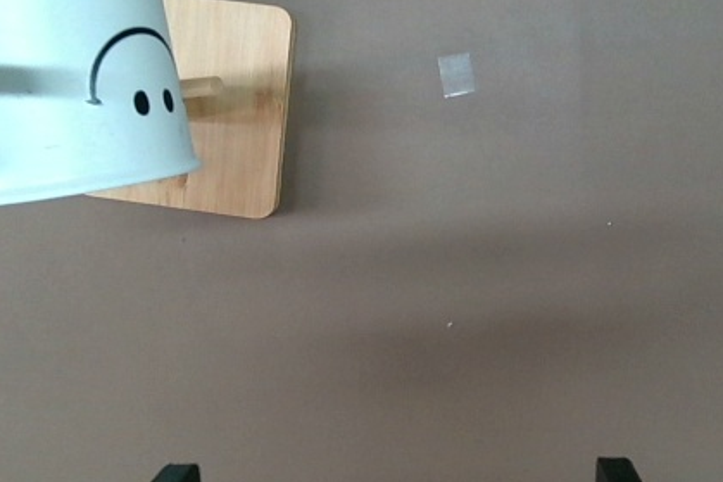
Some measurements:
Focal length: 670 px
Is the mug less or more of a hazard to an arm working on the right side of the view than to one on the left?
Less.

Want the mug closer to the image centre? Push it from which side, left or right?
Left.

